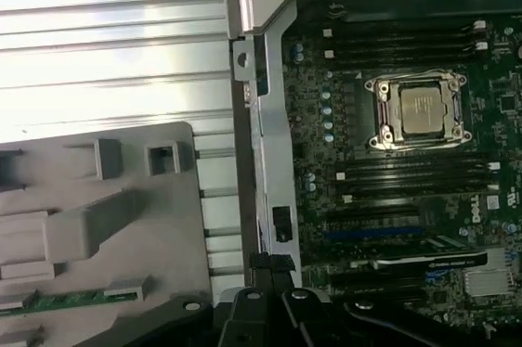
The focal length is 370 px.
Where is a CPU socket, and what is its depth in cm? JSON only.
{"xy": [420, 108], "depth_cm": 35.2}
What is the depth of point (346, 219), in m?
0.353
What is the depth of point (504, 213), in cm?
35.7
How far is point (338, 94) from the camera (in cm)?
35.7
